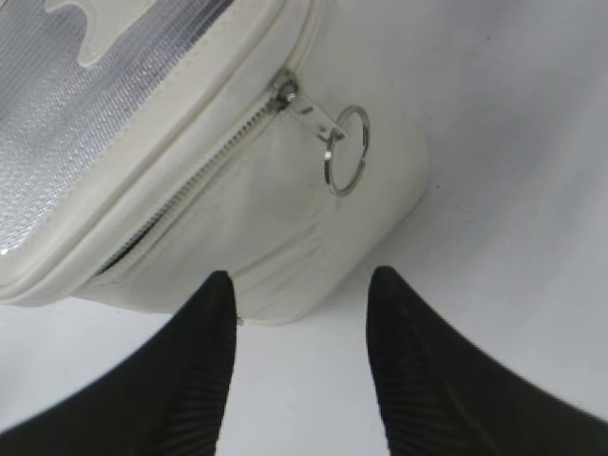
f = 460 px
Whether the bag at (165, 157) is to the gripper's right.
Answer:
no
Operator here: in the gripper camera, should I jog up or down to aim at the bag at (165, 157)?
Answer:
up
Need depth of the bag at (165, 157) from the camera. (in inches)
Answer:
4.0
